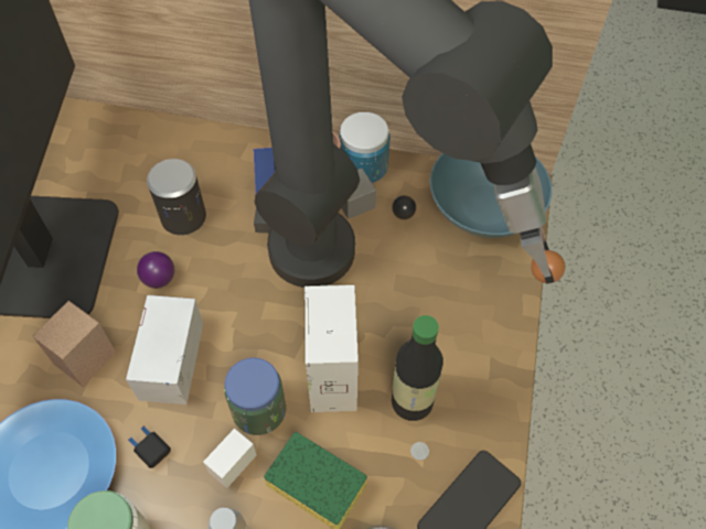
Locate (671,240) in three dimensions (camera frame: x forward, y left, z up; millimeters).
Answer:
(2236, -904, 67)

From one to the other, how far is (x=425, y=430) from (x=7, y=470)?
56.7cm

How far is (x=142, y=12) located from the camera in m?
1.30

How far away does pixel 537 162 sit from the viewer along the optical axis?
1270 mm

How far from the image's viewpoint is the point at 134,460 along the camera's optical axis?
3.505ft

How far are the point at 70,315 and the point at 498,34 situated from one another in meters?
0.69

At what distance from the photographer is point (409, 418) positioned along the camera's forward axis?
3.579 ft

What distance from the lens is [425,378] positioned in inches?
38.53

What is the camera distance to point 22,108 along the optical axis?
1094 mm

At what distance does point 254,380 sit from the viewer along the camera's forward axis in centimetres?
102.0

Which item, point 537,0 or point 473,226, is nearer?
point 537,0

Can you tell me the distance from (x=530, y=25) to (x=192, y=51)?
2.540 ft

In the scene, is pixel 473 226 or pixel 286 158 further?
pixel 473 226

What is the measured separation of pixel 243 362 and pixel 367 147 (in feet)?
1.34

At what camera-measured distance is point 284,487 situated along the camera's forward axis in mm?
1013

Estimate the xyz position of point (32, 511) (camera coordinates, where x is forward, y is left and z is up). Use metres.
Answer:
(1.026, 0.418, -0.323)

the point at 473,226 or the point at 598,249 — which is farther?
the point at 598,249
